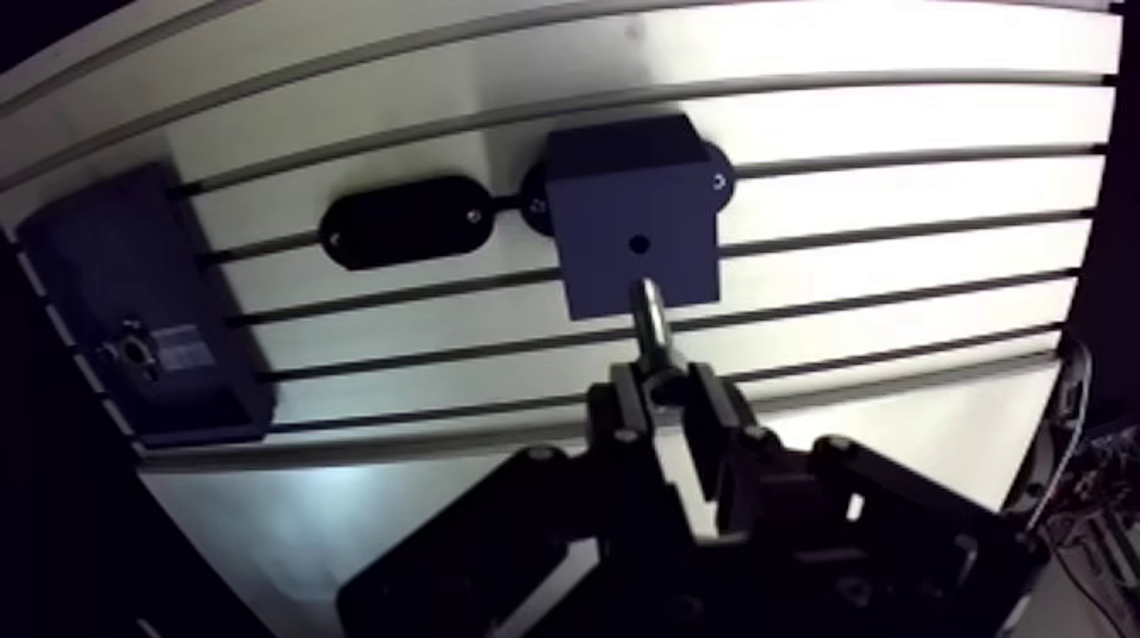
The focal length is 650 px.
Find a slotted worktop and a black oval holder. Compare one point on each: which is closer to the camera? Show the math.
Slotted worktop: at (881, 104), depth ≈ 31.4 cm
Black oval holder: at (402, 226), depth ≈ 35.4 cm
Compare the depths: 31.4 < 35.4
Closer: slotted worktop
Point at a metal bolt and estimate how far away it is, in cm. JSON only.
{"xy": [650, 323], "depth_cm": 18.7}
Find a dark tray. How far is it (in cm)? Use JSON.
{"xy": [143, 289], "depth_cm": 38.8}
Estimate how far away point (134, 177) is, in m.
0.33
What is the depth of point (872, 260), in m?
0.37
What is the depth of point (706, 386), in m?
0.16
